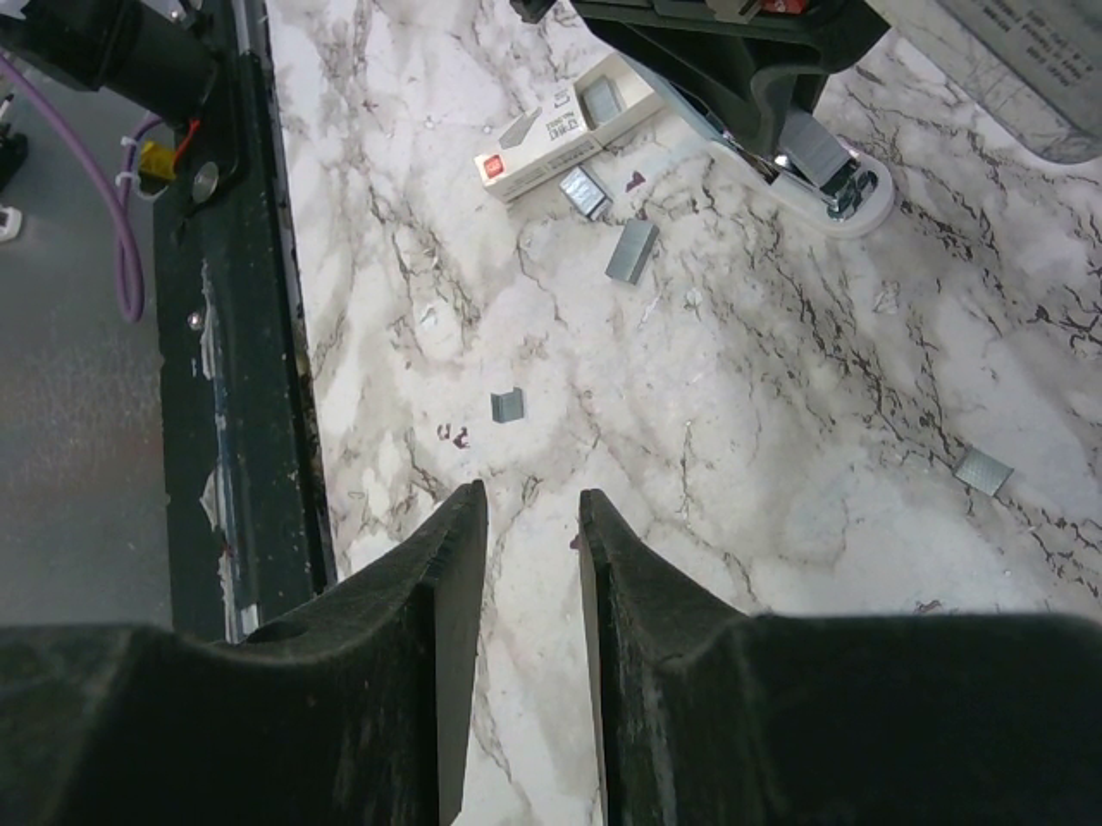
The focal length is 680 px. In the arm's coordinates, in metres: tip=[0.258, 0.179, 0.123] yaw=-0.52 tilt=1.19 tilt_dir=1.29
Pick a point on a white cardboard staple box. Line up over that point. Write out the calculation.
White cardboard staple box: at (610, 98)
Spot straight below the gripper: (702, 537)
Gap right in the picture ≈ -0.024 m
Gap up in the picture ≈ 0.187 m
Picture right, in the arm's axes = (cos(yaw), sin(yaw)) = (cos(-0.52), sin(-0.52)) = (0.868, -0.497)
Picture up, in the arm's axes = (-sin(yaw), cos(yaw)) = (0.497, 0.868)
Move = gap right × picture right + gap up × picture up = -0.024 × (0.868, -0.497) + 0.187 × (0.497, 0.868) = (0.072, 0.174) m
Target = tip + move = (0.258, 0.179) + (0.072, 0.174) = (0.330, 0.353) m
Distance to move = √(0.072² + 0.174²) = 0.188 m
Lined up before moving (within 0.02 m)? 0.188 ≥ 0.02, so no
